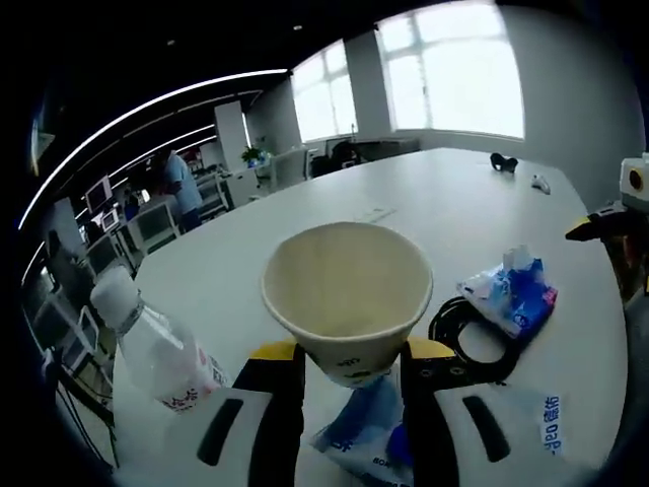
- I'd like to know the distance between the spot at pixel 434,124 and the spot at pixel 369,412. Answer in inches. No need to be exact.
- Around 108 inches.
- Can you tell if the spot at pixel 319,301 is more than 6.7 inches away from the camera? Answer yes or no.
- no
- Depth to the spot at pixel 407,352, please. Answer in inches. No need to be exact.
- About 3 inches.
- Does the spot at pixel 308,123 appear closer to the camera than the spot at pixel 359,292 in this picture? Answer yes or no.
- no
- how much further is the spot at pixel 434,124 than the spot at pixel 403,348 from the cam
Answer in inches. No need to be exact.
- Roughly 79 inches.
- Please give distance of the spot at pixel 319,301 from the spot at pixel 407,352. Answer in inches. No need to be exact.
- Somewhere around 2 inches.
